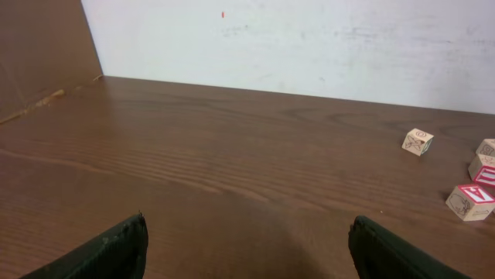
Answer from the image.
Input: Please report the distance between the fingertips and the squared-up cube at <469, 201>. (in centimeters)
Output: Around 31.8 cm
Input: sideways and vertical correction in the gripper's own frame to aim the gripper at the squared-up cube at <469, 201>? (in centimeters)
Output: Right: 25.3 cm; down: 11.6 cm
